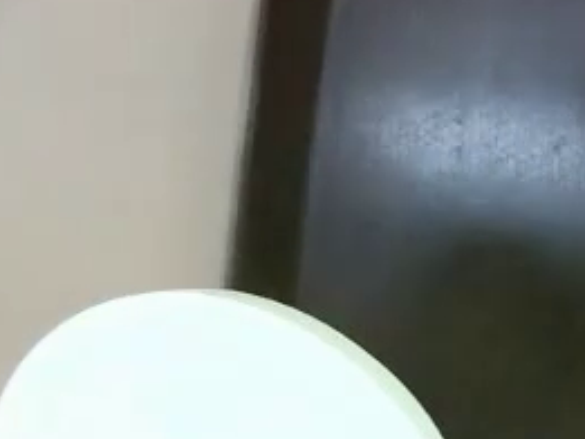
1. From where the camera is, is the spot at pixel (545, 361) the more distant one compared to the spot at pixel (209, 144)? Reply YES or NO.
NO
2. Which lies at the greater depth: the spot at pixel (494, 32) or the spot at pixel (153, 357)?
spot at pixel (494, 32)
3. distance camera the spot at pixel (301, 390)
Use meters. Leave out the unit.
0.15
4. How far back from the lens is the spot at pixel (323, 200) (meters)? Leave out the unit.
0.31
